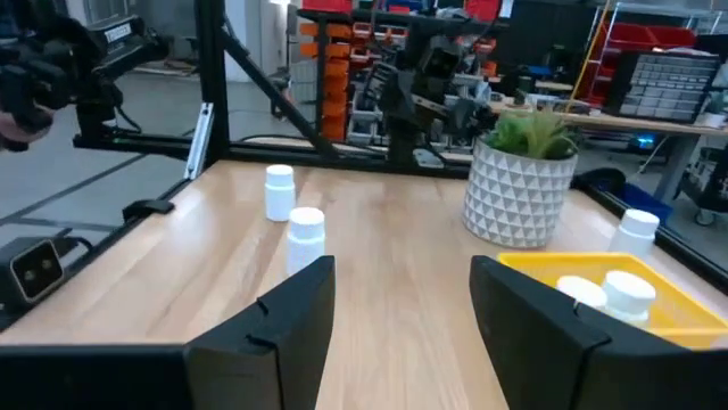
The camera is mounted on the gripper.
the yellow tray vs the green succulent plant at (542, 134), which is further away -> The green succulent plant.
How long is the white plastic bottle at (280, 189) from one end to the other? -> 77 mm.
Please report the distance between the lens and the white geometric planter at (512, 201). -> 473 mm.
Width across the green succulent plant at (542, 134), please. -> 57 mm.
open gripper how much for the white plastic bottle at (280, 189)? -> 39 mm.
